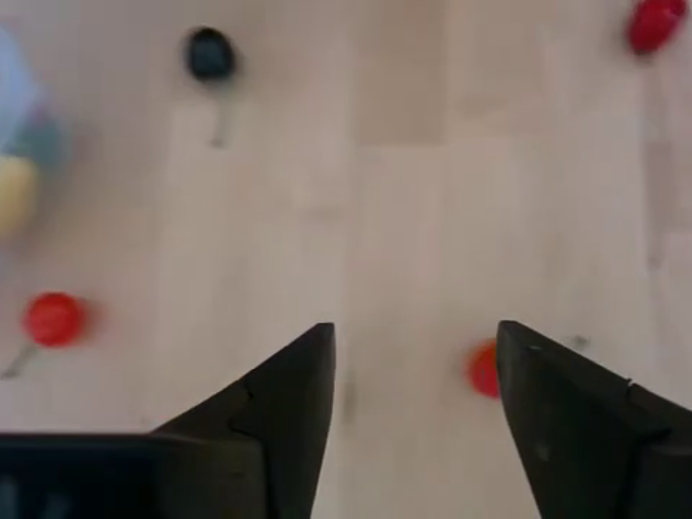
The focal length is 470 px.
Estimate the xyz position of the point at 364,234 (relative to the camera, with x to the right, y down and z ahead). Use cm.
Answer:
(0.9, -1.2, 22.5)

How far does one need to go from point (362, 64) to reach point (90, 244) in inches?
6.45

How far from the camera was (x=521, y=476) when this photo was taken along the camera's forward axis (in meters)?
0.081

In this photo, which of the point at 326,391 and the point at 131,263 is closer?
the point at 326,391

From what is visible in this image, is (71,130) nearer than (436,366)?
No

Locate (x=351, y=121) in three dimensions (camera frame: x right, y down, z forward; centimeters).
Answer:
(0.3, -6.9, 23.4)

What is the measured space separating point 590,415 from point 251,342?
17.6 cm

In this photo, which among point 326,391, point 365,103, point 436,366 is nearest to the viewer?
point 326,391

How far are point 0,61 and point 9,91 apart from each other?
1.1 cm

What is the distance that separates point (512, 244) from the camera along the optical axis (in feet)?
0.717

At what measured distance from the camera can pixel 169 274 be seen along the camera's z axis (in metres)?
0.229

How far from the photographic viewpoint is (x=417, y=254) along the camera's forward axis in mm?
221

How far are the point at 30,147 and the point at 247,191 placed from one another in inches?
3.86

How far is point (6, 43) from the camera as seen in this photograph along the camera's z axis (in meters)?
0.177

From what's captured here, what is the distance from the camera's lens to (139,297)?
0.748ft

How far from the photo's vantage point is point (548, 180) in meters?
0.222

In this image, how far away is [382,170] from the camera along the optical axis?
0.229m
